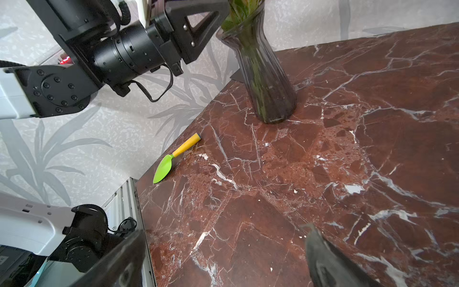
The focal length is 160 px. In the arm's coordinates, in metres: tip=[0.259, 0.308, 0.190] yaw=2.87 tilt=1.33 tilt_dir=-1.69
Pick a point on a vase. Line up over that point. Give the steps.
Vase: at (270, 90)
Going straight down, the gripper lands: below the image
Gap right in the image: about 0.052 m
Gap up in the image: about 0.286 m
Image right, in the arm's axes = (cos(yaw), sin(yaw)) = (cos(2.87), sin(2.87)) = (-0.963, 0.268)
Image up, in the arm's axes = (-sin(yaw), cos(yaw)) = (-0.268, -0.963)
Move = gap right * image right + gap up * image up = 0.052 * (-0.963, 0.268) + 0.286 * (-0.268, -0.963) = (-0.127, -0.261) m
New position = tip + move = (0.259, 0.308) + (-0.127, -0.261) = (0.132, 0.047) m
Length of the move = sqrt((-0.127)^2 + (-0.261)^2) = 0.290 m
Lined up before moving (within 0.02 m)? 0.290 >= 0.02, so no
